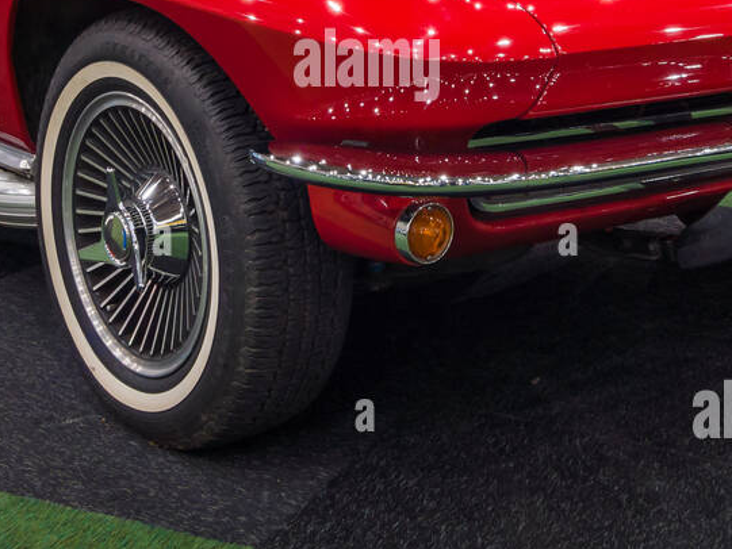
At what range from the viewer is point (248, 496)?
2.06 meters

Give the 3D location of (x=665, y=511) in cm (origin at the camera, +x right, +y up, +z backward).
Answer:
(44, -34, -201)

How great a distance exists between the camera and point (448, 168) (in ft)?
5.73

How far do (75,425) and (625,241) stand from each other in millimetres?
966

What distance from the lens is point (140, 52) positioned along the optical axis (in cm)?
200

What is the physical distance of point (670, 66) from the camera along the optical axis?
1.80 m

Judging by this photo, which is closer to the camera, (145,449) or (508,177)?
(508,177)

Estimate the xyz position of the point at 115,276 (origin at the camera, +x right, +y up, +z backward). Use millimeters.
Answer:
(-434, -2, -2337)

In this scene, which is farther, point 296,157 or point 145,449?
point 145,449

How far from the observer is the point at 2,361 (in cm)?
254

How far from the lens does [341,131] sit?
1781 millimetres

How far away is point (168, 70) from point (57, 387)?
74 cm

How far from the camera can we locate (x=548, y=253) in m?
2.85

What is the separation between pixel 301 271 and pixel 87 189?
57 centimetres

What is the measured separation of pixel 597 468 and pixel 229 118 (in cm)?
80

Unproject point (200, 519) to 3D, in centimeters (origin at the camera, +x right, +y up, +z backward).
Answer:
(-24, -35, -199)

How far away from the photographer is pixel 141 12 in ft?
6.77

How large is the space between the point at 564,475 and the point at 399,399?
1.24ft

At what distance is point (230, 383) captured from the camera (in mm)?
2002

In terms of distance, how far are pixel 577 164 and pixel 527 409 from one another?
2.15ft
